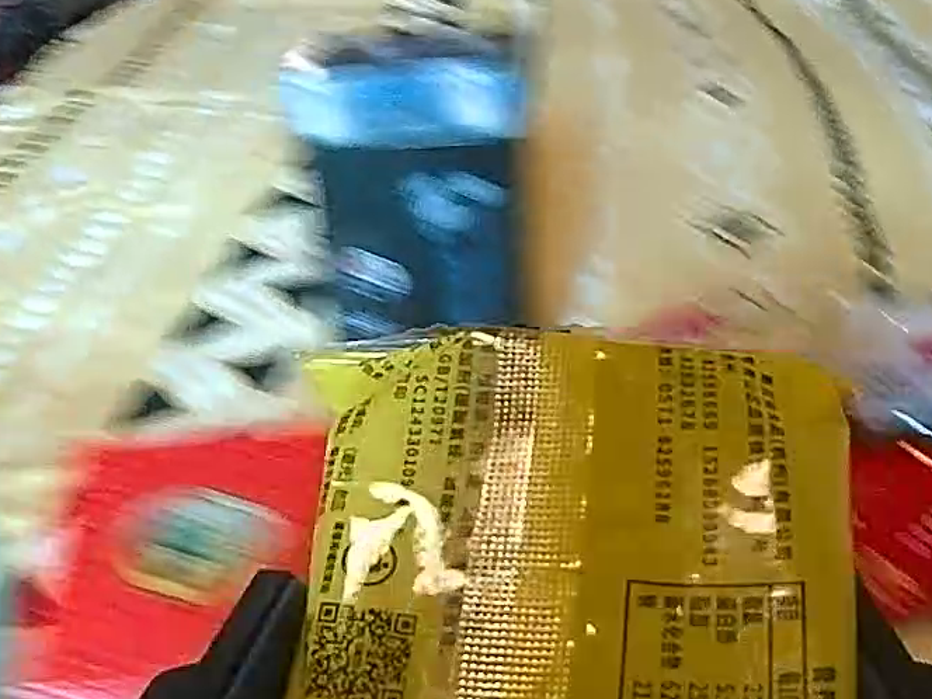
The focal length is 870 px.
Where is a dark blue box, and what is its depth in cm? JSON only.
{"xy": [418, 174], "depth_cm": 34.8}
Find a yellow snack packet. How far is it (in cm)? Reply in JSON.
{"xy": [573, 609], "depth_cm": 9.5}
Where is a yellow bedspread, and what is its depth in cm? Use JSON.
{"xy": [854, 104], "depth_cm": 71.4}
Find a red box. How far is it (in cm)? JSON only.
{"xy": [166, 539], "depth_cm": 16.9}
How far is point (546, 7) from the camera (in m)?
0.936
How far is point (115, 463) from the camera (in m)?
0.185
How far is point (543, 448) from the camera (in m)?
0.106
